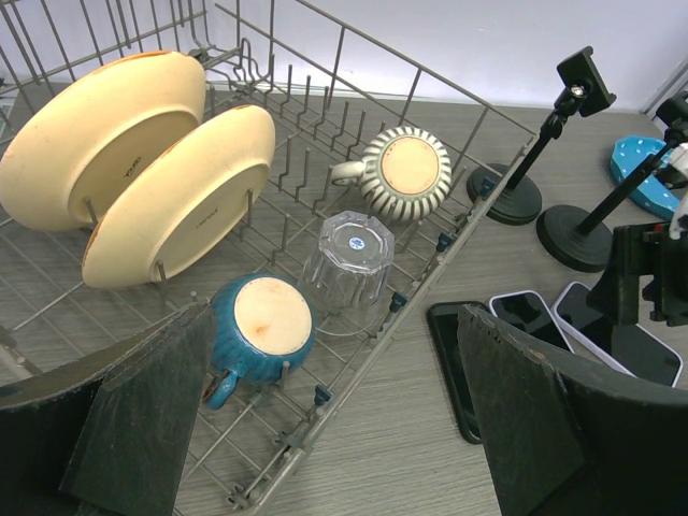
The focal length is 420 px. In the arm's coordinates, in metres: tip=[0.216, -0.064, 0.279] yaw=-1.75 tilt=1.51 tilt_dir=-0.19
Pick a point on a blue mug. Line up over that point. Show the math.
Blue mug: pixel (266, 321)
Going straight down, the gripper lands at: (285, 459)
Gap right in the image ≈ -0.027 m
Gap up in the image ≈ 0.070 m
Image right, in the arm's axes = (cos(yaw), sin(yaw)) = (cos(-1.75), sin(-1.75)) = (-0.178, -0.984)
Image up, in the arm's axes = (-sin(yaw), cos(yaw)) = (0.984, -0.178)
Move = gap right × image right + gap up × image up = -0.027 × (-0.178, -0.984) + 0.070 × (0.984, -0.178) = (0.074, 0.014) m
Target = tip + move = (0.216, -0.064) + (0.074, 0.014) = (0.290, -0.050) m
Length of the move = √(0.074² + 0.014²) = 0.075 m
Lined up already (within 0.02 m)? 0.075 ≥ 0.02, so no
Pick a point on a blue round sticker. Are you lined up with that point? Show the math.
Blue round sticker: pixel (357, 244)
Going straight down, the gripper lands at: (285, 459)
Gap right in the image ≈ 0.040 m
Gap up in the image ≈ 0.143 m
Image right, in the arm's axes = (cos(yaw), sin(yaw)) = (cos(-1.75), sin(-1.75)) = (-0.178, -0.984)
Image up, in the arm's axes = (-sin(yaw), cos(yaw)) = (0.984, -0.178)
Move = gap right × image right + gap up × image up = 0.040 × (-0.178, -0.984) + 0.143 × (0.984, -0.178) = (0.134, -0.065) m
Target = tip + move = (0.216, -0.064) + (0.134, -0.065) = (0.350, -0.129) m
Length of the move = √(0.134² + (-0.065)²) = 0.149 m
Lined up (within 0.02 m)? 0.149 ≥ 0.02, so no
